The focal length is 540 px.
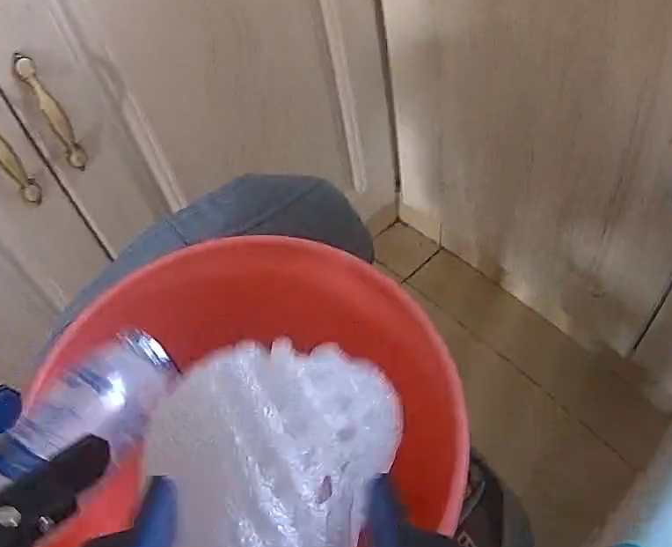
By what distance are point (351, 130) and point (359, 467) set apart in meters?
0.615

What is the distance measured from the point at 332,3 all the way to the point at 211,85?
0.171 metres

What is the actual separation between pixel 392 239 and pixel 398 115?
0.850 ft

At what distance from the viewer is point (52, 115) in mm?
395

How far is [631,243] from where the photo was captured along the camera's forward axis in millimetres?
532

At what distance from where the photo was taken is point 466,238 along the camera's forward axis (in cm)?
78.8

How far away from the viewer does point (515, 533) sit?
1.250ft

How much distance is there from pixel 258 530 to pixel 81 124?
1.403 feet

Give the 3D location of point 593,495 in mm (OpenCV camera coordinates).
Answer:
(355, 281, 627)

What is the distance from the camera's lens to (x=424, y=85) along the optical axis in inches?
25.24

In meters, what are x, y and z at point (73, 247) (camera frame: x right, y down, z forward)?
(-0.258, -0.032, 0.495)

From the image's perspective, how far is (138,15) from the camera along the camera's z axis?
416 millimetres

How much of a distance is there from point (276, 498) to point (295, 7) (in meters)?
0.532

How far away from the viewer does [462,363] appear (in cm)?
77.4

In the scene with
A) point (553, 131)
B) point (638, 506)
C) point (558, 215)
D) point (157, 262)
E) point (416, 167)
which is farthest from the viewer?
point (416, 167)

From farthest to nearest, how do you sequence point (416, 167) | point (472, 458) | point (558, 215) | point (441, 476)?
point (416, 167)
point (558, 215)
point (472, 458)
point (441, 476)

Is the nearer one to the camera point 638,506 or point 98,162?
point 638,506

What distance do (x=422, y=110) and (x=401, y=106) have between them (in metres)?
0.036

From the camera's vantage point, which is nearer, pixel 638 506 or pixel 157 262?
pixel 638 506

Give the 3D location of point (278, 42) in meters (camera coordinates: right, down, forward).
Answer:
(-0.055, -0.247, 0.539)

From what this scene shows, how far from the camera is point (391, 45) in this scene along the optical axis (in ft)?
2.076

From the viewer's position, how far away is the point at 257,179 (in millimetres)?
356

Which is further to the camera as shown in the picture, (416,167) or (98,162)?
(416,167)
